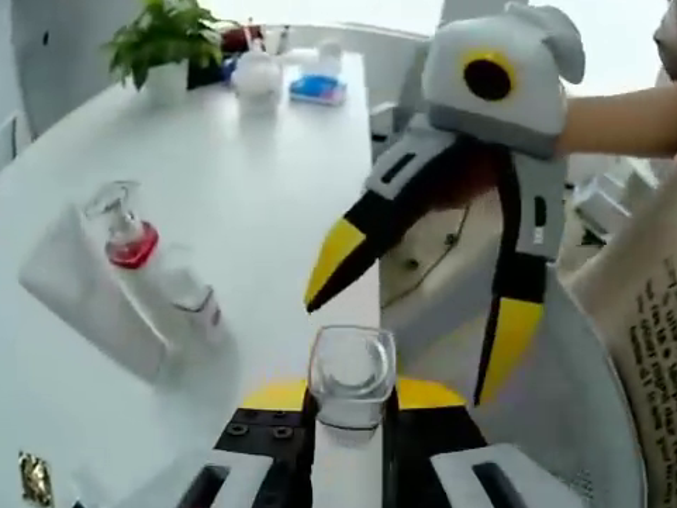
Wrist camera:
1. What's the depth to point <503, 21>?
9.4 cm from the camera.
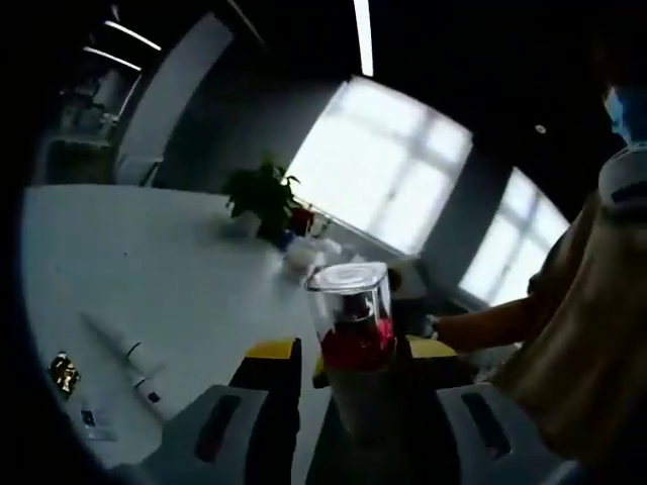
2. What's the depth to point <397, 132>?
210.2 cm from the camera.
